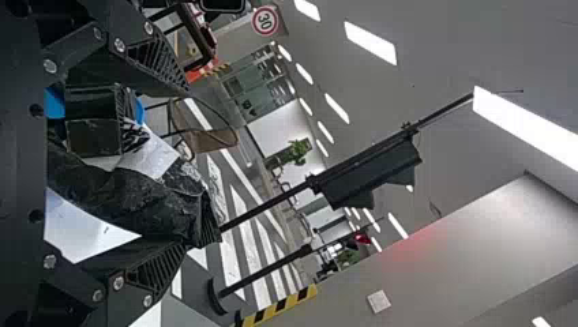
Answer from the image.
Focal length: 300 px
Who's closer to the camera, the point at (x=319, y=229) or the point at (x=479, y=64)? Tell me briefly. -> Looks like the point at (x=479, y=64).
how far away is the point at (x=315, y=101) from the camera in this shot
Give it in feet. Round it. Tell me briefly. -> Depth: 22ft.
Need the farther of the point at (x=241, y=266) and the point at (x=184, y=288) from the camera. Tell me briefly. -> The farther one is the point at (x=241, y=266).
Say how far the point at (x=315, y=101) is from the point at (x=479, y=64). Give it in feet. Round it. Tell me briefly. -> Estimated: 14ft.
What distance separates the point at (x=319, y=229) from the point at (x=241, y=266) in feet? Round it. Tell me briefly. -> I get 13ft.
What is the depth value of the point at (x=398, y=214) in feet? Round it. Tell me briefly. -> That's 22ft.
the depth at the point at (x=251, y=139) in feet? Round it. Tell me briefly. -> About 22ft.
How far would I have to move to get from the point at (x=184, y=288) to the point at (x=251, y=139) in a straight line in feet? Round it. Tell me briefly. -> Around 16ft, point to point.
